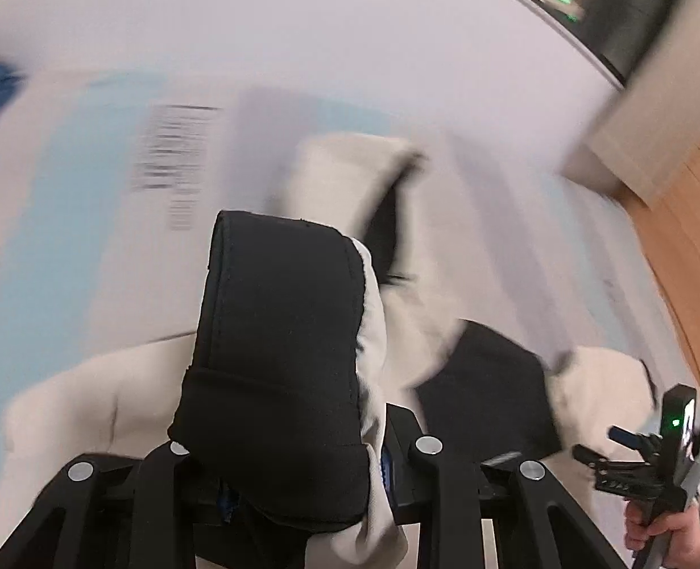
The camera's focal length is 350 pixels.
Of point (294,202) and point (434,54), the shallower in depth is point (294,202).
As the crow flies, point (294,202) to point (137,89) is forty centimetres.
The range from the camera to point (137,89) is forty-six centimetres.
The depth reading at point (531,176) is eighty-two centimetres.
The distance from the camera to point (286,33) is fifty-one centimetres.
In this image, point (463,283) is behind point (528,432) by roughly fifteen centimetres.
